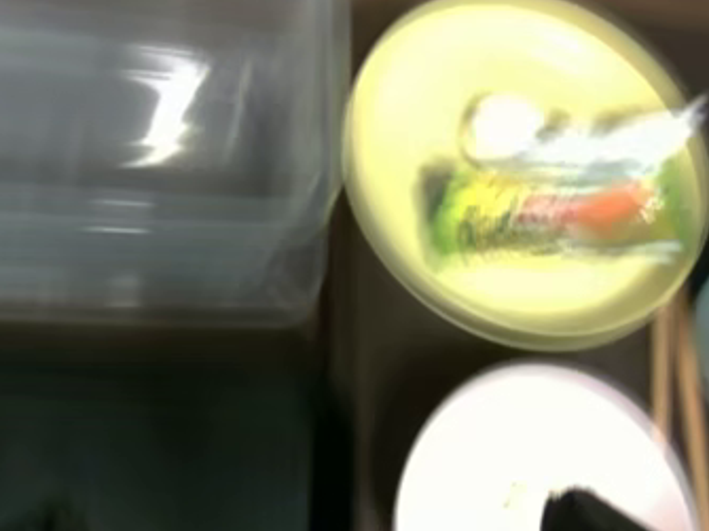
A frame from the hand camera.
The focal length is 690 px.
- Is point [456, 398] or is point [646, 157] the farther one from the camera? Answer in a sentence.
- Point [646, 157] sits farther back.
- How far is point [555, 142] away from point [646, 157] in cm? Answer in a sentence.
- I'd say 4.8 centimeters.
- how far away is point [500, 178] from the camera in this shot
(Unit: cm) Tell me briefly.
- About 34.2 centimeters.
